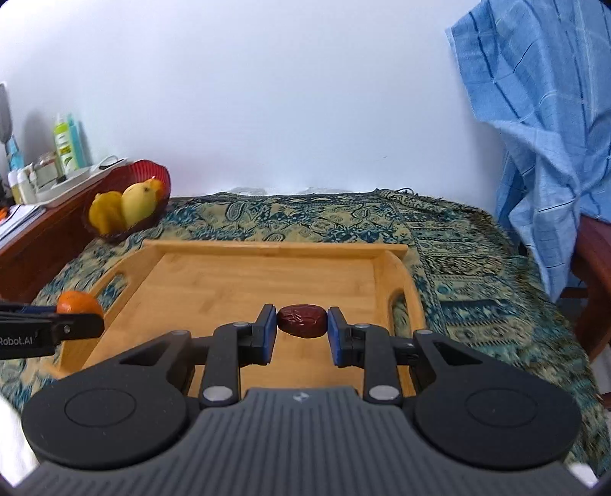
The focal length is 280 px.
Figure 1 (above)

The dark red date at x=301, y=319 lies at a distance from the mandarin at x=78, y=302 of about 16.8 cm.
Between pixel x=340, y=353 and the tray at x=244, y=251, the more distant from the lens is the tray at x=244, y=251.
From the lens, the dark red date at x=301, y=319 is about 13.2 cm away.
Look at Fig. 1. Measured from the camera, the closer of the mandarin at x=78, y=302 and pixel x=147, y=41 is the mandarin at x=78, y=302.
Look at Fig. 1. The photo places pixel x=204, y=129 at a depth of 63.0 cm.
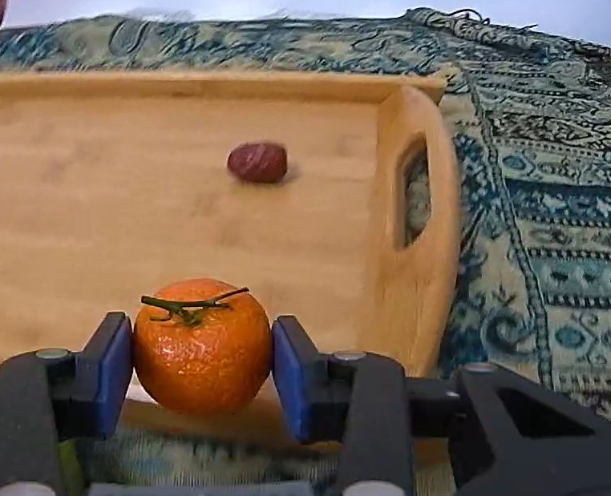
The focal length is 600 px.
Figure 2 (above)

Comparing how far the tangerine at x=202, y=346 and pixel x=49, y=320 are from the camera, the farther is pixel x=49, y=320.
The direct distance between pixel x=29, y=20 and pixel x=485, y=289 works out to 72.7 cm.
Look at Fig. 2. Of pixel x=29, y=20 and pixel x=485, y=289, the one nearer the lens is pixel x=485, y=289.
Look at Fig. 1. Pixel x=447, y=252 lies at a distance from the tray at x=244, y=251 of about 28.0 cm.
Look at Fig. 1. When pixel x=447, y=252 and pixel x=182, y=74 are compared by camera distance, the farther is pixel x=182, y=74.
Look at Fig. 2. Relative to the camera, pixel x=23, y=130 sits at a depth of 36.1 cm.
